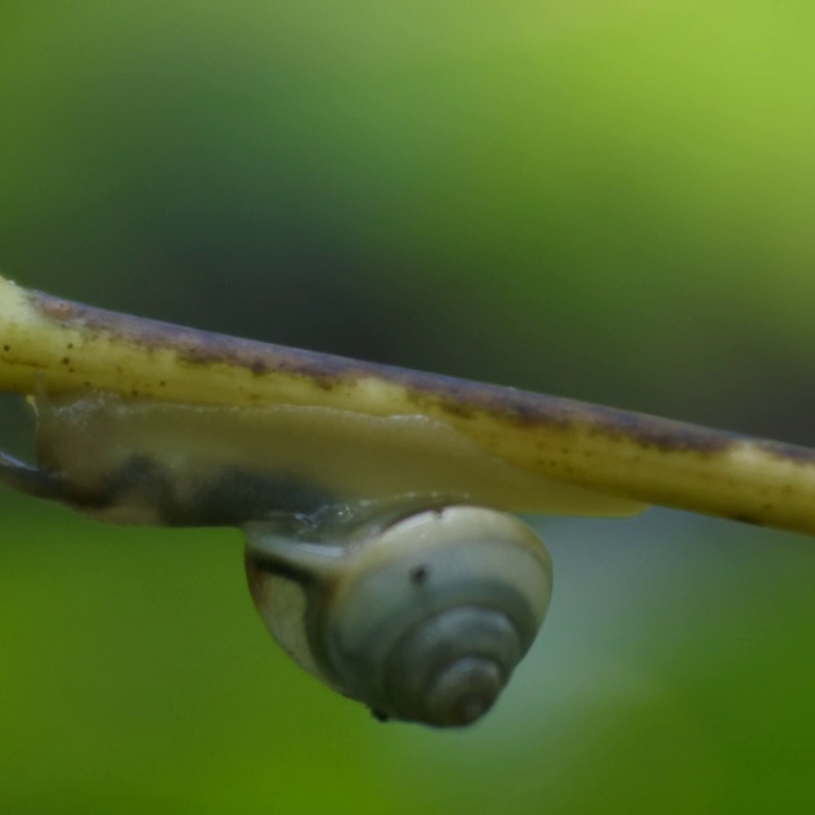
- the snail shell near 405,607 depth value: 0.082 m.
